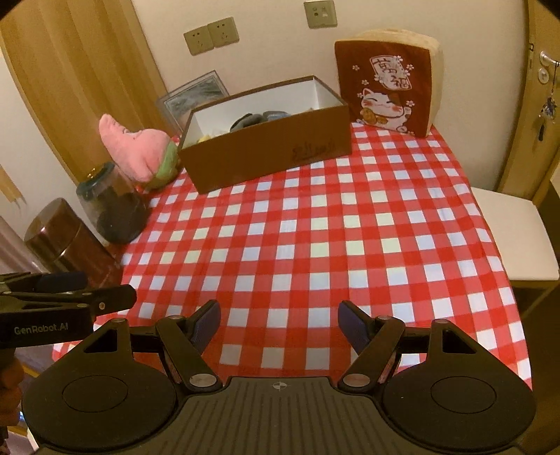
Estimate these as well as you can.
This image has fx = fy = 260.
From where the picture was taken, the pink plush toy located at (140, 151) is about 51.6 cm away.
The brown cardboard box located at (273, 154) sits 50.0 cm from the camera.
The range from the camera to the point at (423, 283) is 31.3 cm.
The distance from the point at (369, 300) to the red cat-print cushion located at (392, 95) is 45.9 cm.
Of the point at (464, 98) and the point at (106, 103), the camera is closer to the point at (106, 103).
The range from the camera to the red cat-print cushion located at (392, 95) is 48.3 cm.
